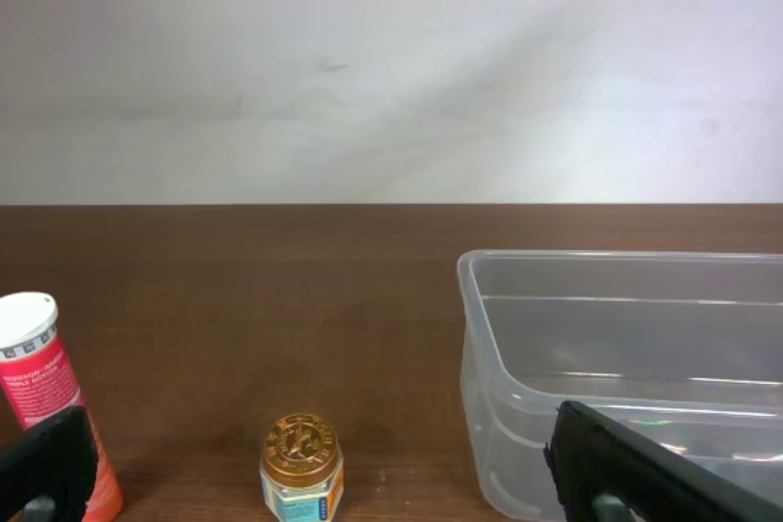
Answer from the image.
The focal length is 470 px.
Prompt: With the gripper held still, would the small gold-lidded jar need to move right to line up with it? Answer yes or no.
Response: Yes

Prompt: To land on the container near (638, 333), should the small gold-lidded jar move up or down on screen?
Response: Up

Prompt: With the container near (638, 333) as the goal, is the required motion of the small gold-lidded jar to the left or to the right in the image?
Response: Right

